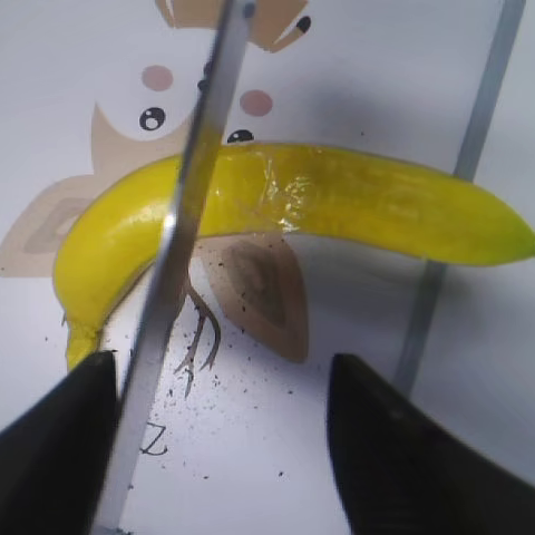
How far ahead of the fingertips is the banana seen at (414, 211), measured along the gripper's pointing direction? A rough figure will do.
8 centimetres
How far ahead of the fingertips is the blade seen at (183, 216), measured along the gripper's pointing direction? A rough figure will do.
9 centimetres
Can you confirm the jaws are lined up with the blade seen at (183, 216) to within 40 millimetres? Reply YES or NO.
YES
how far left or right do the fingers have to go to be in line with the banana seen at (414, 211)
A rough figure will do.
7 centimetres right
